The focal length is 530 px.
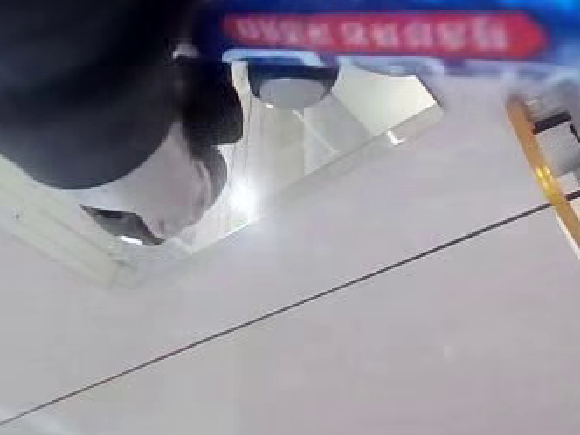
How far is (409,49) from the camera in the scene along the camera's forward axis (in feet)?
0.279

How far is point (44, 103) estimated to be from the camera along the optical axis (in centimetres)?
6.9

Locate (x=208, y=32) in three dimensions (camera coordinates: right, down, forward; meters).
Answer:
(-0.013, -0.029, 0.079)

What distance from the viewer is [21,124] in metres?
0.072

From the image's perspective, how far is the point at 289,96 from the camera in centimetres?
11.8

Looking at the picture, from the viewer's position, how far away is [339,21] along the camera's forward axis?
83 millimetres

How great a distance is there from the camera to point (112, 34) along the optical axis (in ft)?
0.212

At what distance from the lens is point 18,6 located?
0.054 m

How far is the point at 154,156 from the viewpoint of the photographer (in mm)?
94

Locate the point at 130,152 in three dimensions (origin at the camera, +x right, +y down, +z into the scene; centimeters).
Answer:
(-2.7, -1.1, 8.7)

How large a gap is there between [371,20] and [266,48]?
17 millimetres

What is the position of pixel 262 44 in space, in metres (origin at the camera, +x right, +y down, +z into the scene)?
(-0.004, -0.028, 0.083)

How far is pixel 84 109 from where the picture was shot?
0.238ft
